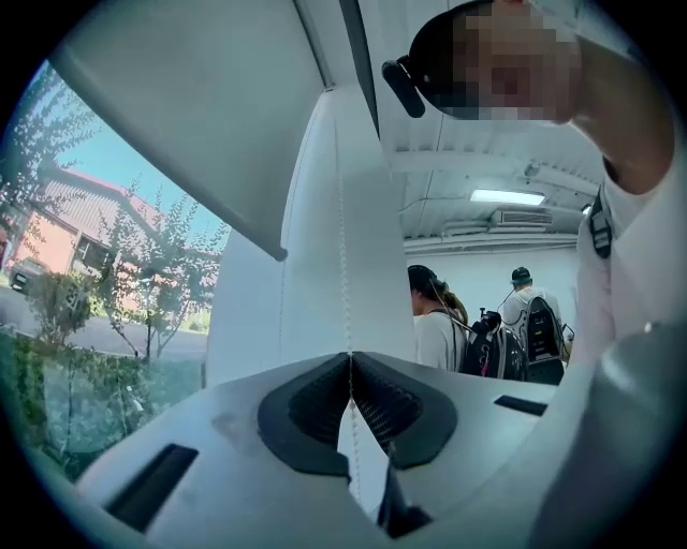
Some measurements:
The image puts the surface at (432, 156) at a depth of 4.1 feet.
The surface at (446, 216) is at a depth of 7.0 feet.
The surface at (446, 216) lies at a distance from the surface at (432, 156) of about 3.8 feet.
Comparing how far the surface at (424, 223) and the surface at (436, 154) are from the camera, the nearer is the surface at (436, 154).
